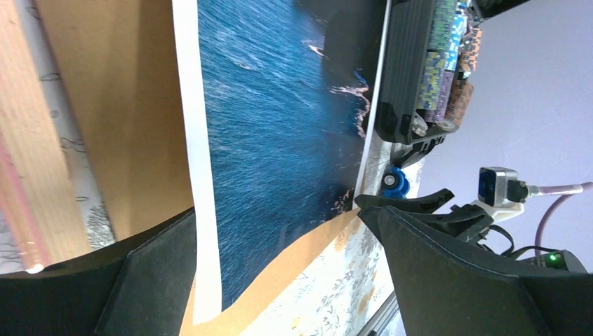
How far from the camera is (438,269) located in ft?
0.29

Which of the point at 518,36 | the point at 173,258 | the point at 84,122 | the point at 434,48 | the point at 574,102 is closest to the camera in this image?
the point at 173,258

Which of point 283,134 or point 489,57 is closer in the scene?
point 283,134

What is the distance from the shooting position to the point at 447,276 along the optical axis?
0.08 metres

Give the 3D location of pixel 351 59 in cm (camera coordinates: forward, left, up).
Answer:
(30.4, -5.4, 11.3)

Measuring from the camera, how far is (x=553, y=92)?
1.940 feet

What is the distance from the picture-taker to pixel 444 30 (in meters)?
0.35

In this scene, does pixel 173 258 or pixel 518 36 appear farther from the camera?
pixel 518 36

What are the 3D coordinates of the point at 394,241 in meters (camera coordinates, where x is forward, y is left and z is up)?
(0.127, -0.041, -0.030)

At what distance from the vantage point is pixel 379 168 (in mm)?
452

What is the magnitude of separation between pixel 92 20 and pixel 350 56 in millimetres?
232

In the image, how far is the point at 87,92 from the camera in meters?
0.13

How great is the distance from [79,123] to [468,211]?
0.34m

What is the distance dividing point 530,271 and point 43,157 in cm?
15.2

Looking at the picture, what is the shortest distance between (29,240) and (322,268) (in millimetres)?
300

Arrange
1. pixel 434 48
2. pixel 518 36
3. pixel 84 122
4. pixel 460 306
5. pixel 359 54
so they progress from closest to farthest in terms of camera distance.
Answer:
pixel 460 306, pixel 84 122, pixel 359 54, pixel 434 48, pixel 518 36

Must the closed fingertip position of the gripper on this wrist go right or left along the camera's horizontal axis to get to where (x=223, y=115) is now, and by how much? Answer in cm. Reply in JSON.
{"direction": "left", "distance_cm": 4.2}

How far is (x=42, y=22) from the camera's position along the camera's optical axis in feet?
0.36

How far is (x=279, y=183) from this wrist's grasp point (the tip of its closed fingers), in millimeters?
96

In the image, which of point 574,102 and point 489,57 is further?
point 489,57

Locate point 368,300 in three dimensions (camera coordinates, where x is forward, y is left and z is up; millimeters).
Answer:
(567, -134, -245)

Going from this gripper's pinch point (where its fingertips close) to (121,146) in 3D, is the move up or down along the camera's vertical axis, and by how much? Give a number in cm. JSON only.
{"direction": "up", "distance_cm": 3.1}

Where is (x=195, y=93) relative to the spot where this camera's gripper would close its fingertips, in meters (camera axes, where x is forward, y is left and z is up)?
(0.009, 0.052, 0.060)

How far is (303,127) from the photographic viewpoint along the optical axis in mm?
260

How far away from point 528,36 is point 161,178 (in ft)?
2.47

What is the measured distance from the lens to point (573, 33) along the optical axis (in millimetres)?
566

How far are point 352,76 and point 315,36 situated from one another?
3.15 inches
